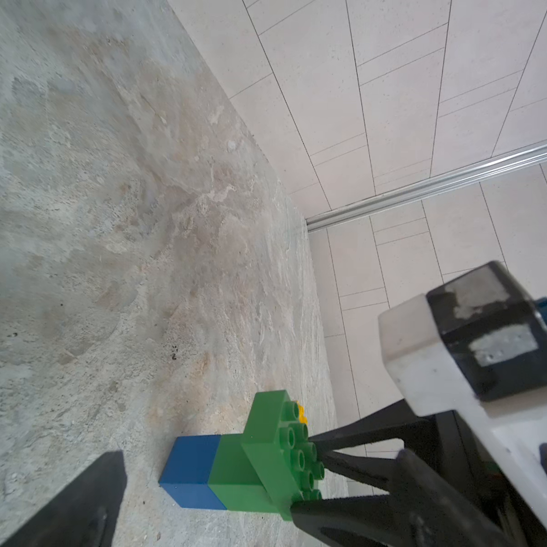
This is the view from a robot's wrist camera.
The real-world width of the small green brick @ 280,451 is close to 1.3 in.
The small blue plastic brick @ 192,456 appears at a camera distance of 7.8 in.
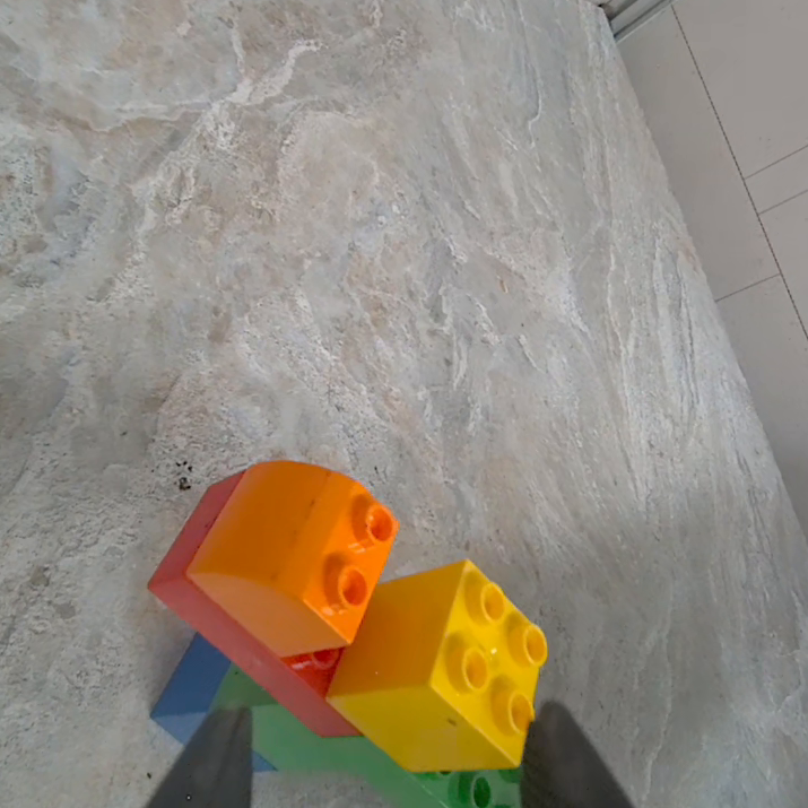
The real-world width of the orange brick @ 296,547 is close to 1.6 in.
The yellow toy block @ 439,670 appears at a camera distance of 6.5 in.
